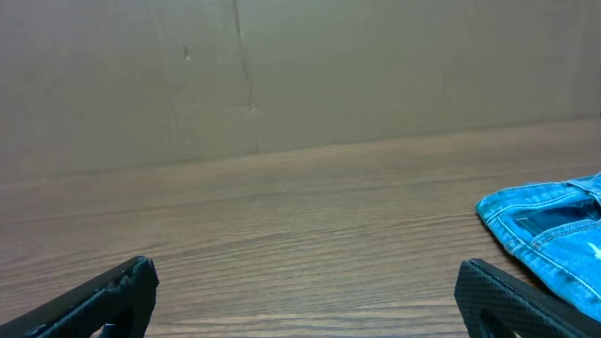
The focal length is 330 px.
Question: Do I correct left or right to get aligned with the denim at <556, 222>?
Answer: right

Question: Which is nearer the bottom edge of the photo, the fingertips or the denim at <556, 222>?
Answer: the fingertips

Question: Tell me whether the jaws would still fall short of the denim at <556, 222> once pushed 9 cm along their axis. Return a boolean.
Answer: true

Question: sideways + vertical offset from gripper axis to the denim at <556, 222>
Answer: right by 25.0 cm, down by 12.2 cm

